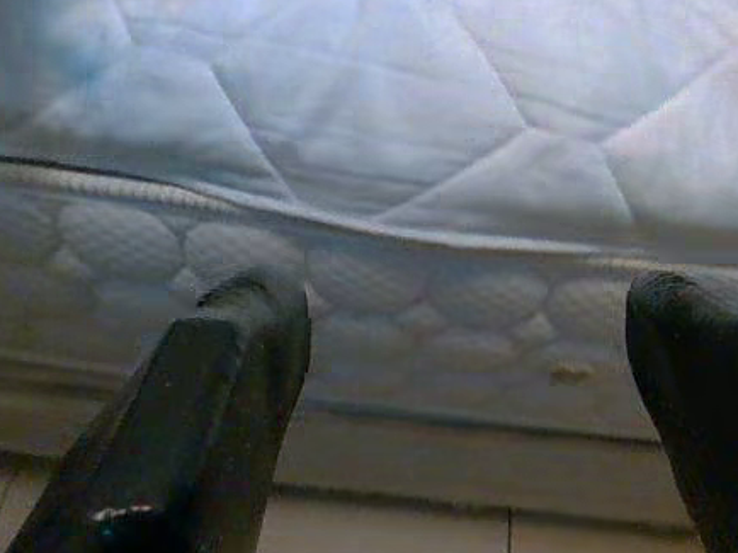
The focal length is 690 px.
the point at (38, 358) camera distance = 20 in
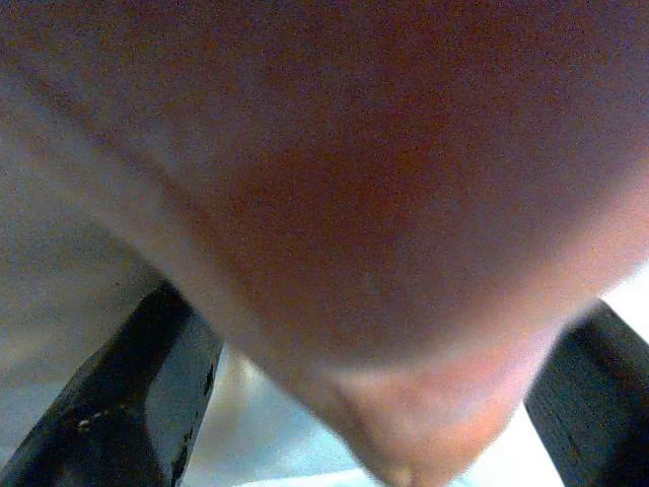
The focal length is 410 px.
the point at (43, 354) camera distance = 3 in
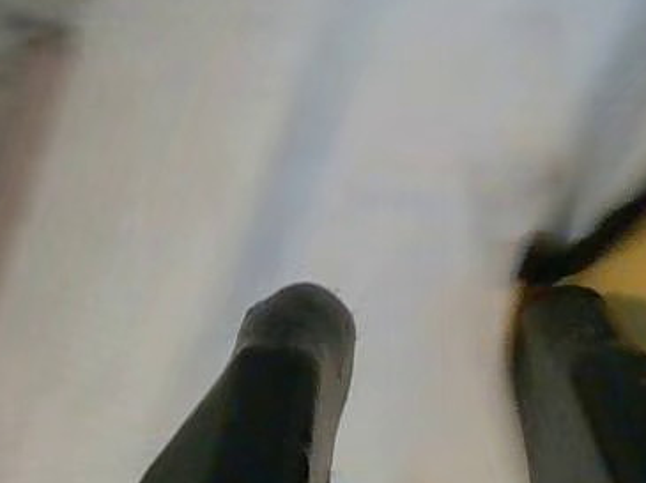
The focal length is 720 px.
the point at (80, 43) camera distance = 36 in
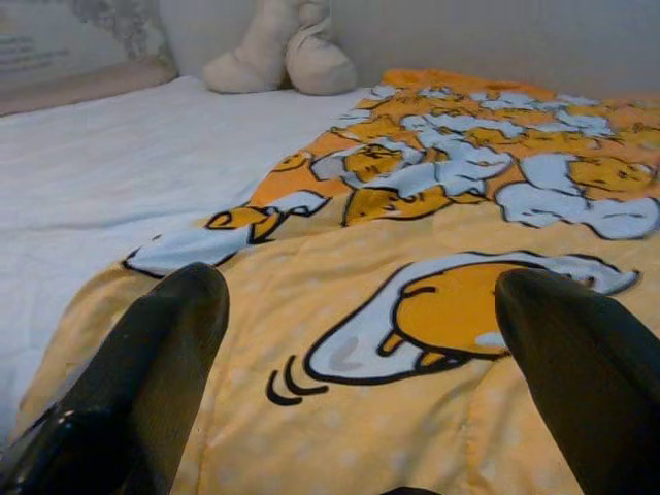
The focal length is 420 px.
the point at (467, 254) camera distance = 15 in
